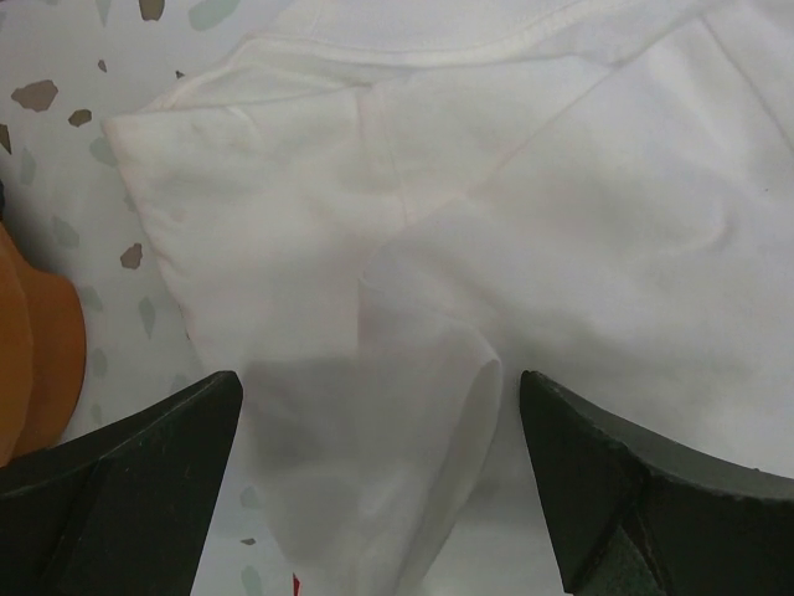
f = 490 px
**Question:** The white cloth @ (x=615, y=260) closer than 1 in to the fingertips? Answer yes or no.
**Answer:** no

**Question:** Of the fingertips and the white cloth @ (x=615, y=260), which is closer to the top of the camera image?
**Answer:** the white cloth @ (x=615, y=260)

